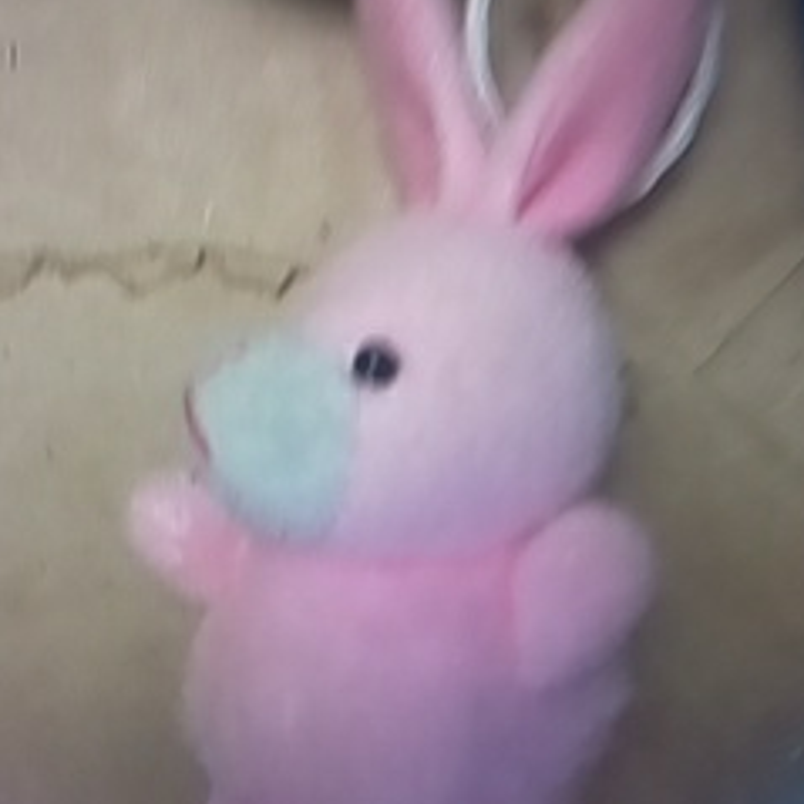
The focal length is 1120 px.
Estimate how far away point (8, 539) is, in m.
0.131
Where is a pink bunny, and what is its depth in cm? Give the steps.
Location: (398, 553)
Edges: (197, 469), (612, 510)
Size in pixels = √((612 - 197)² + (510 - 469)²) = 417 px
True size ≈ 3.7 cm
Depth = focal length × true size / size in pixels = 1120 × 3.7 / 417 = 9.9 cm
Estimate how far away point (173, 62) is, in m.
0.128
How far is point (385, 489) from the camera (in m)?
0.096
